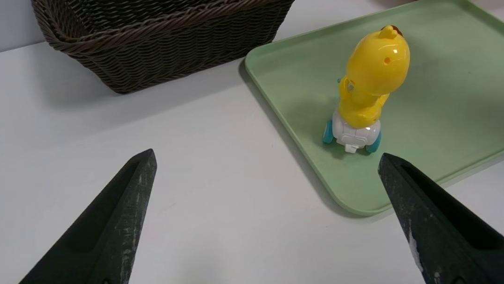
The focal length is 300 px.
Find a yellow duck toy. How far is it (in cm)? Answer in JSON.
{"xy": [379, 59], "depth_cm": 24.1}
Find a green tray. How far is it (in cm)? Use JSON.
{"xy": [462, 112], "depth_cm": 35.1}
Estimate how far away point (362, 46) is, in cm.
25.0
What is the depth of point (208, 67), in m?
0.401
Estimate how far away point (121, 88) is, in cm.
36.5
